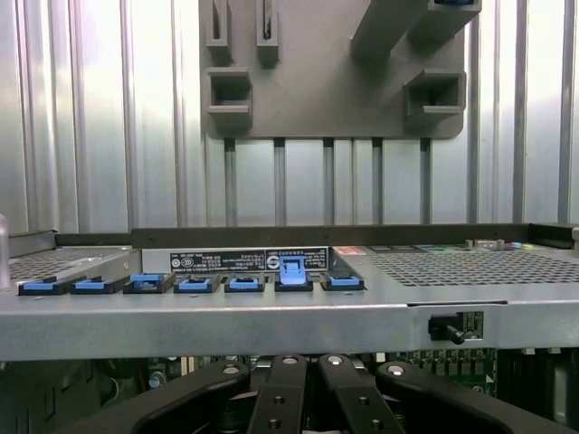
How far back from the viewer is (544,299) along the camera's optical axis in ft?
0.416

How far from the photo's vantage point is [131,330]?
4.71 inches

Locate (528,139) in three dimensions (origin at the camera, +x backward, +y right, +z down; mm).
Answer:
(-293, 200, -68)

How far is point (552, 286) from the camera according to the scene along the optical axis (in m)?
0.146

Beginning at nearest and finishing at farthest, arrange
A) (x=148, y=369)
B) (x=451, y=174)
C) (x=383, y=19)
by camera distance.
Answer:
(x=383, y=19)
(x=148, y=369)
(x=451, y=174)

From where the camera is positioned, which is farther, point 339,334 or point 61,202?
point 61,202

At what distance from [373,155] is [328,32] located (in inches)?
4.07

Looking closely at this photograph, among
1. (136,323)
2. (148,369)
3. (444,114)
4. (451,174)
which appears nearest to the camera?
(136,323)

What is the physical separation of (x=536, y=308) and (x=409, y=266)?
0.237 feet

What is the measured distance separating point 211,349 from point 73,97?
0.256 metres

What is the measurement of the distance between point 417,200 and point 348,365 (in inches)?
8.45

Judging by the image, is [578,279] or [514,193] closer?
[578,279]

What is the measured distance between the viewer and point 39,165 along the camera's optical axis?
0.919 ft

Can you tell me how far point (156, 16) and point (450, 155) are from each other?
0.261m

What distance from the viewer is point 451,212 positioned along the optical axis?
11.53 inches

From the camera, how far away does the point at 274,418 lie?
7.7cm

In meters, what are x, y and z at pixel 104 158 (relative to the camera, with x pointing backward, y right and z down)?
(-0.282, -0.147, -0.050)

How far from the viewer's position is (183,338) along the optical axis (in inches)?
4.74

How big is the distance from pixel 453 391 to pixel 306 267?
0.186m

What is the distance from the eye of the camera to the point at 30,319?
118 mm

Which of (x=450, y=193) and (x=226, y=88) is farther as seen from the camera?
(x=450, y=193)

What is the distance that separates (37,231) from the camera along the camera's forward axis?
0.845ft

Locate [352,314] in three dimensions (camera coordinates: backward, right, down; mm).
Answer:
(-122, 22, 32)
